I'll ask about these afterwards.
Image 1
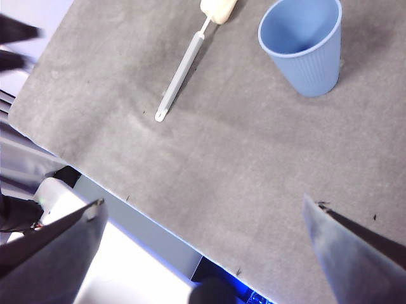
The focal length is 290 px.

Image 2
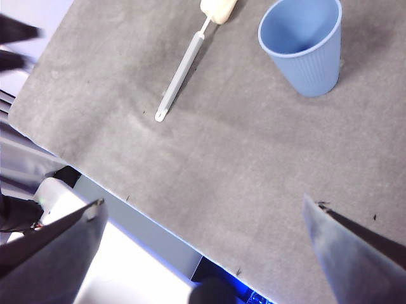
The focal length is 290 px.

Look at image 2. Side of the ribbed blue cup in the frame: right.
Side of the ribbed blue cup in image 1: right.
